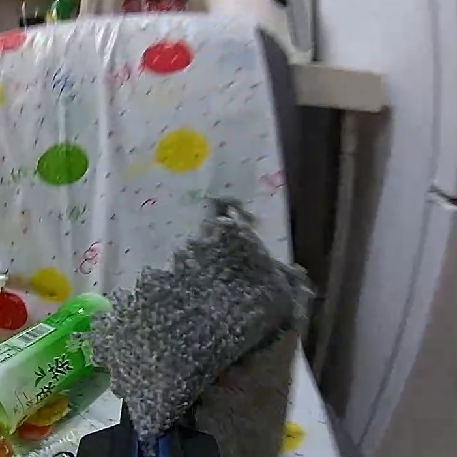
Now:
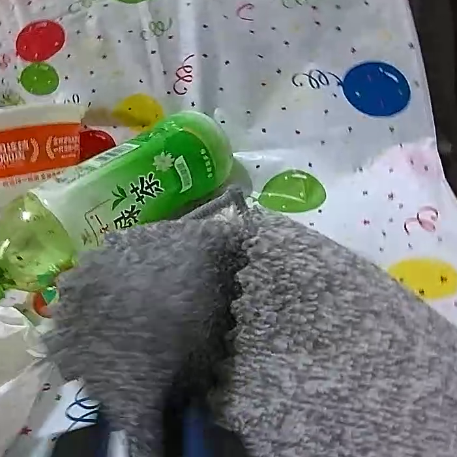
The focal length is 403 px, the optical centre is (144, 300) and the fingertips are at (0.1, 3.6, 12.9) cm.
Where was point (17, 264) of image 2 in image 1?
out of view
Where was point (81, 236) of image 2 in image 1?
[12, 408]
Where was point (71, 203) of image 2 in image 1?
[4, 381]
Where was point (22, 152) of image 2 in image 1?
out of view
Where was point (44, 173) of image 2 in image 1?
out of view
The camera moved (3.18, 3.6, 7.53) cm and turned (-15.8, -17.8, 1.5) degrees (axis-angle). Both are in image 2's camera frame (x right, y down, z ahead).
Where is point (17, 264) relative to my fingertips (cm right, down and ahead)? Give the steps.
In image 1: out of view, so can't triangulate
Depth ≈ 23.1 cm
Right of the camera ≈ -7.6 cm
Down from the camera ≈ -2.1 cm
Offset = (right, down, depth) - fingertips = (-7.6, -2.1, 23.1) - (0.1, 3.6, 12.9) = (-7.7, -5.7, 10.2) cm
Is that point where the fingertips would close? no
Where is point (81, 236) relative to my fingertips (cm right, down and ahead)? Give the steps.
In image 1: (12, 408)
Lens distortion: too large to triangulate
Depth ≈ 22.9 cm
Right of the camera = (x - centre x) * depth / focal length = (81 - 144) * 22.9 / 403 = -3.6 cm
Down from the camera = (y - centre y) * depth / focal length = (236 - 300) * 22.9 / 403 = -3.6 cm
Offset = (right, down, depth) - fingertips = (-3.6, -3.6, 22.9) - (0.1, 3.6, 12.9) = (-3.7, -7.2, 10.0) cm
Is that point where the fingertips would close? no
